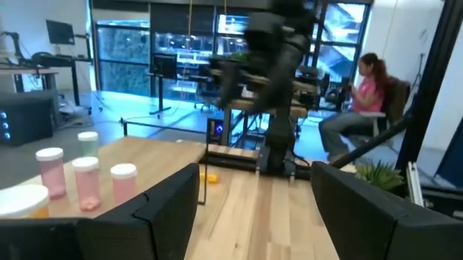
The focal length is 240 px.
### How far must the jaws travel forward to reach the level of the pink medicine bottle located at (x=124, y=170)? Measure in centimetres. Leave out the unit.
13.7

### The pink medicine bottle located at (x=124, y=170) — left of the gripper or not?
Yes.

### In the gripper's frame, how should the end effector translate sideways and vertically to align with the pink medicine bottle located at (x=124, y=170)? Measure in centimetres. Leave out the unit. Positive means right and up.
-13.4, -7.5

